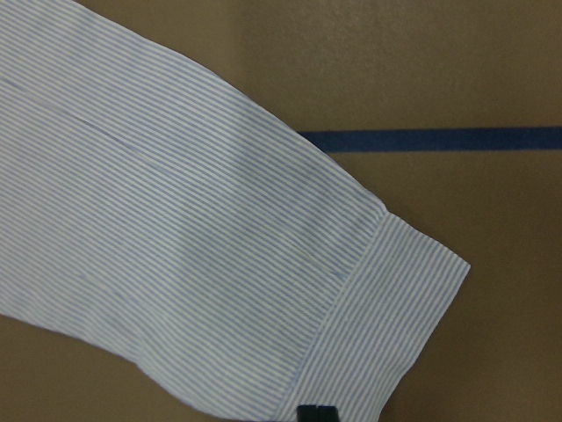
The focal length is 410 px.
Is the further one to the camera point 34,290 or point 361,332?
point 34,290

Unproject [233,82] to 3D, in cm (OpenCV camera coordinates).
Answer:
(-2.3, -6.1, 19.4)

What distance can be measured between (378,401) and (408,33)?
16.5 cm

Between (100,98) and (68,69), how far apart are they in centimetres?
2.4

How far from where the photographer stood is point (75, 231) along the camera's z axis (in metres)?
0.20

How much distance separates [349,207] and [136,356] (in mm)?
125

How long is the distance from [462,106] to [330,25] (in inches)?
2.77

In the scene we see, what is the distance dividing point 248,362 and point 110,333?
0.234ft

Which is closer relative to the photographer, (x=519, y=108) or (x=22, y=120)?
(x=519, y=108)

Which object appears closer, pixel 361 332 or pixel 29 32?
pixel 361 332

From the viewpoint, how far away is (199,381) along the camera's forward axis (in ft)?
0.60

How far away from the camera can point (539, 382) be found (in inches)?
6.89

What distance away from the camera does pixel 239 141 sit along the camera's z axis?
0.19 m

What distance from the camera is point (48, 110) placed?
8.12 inches

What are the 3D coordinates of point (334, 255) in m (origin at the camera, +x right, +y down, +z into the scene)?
(0.024, 0.021, 0.186)

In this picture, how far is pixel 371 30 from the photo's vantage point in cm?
18.6

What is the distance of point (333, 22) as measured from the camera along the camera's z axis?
0.618 ft

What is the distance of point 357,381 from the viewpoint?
0.589 feet

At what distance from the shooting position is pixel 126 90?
20.1 cm

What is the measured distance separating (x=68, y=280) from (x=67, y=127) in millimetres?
77

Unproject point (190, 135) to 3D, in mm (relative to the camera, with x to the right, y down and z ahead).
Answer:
(-44, -36, 196)
